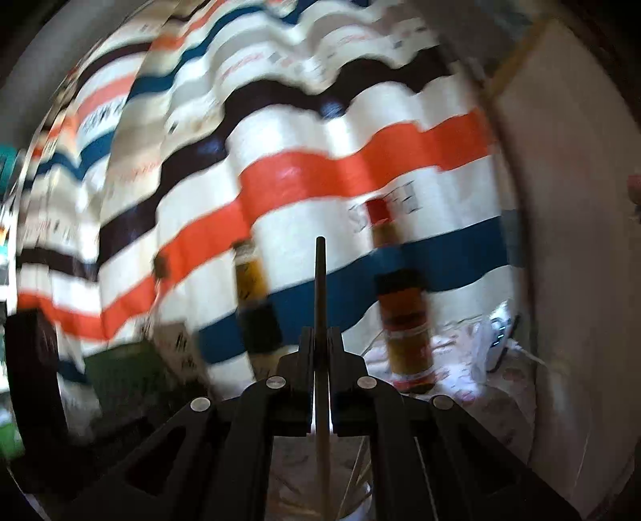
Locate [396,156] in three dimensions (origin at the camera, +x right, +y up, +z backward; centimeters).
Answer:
(9.0, 13.5, -25.8)

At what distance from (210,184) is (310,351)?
0.307m

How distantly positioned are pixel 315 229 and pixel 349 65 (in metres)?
0.251

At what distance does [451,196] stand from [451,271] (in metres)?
0.087

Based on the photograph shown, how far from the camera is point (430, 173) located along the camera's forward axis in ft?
0.800

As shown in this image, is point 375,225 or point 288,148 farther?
point 375,225

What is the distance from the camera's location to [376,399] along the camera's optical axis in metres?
0.069

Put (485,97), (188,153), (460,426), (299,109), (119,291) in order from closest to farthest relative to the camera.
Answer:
(460,426) < (485,97) < (299,109) < (188,153) < (119,291)

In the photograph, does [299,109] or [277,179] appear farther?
[299,109]

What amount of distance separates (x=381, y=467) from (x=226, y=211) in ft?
1.102

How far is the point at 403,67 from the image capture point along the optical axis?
25.5cm

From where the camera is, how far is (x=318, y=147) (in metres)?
0.281

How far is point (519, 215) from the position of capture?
0.201 m

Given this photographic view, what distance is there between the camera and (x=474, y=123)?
21.8cm

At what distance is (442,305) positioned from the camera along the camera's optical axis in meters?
0.261

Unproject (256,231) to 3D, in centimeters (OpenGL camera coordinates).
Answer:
(-7.1, 4.4, -26.4)

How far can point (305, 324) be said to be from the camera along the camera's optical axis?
9.76 inches

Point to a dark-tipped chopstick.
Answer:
[320, 280]
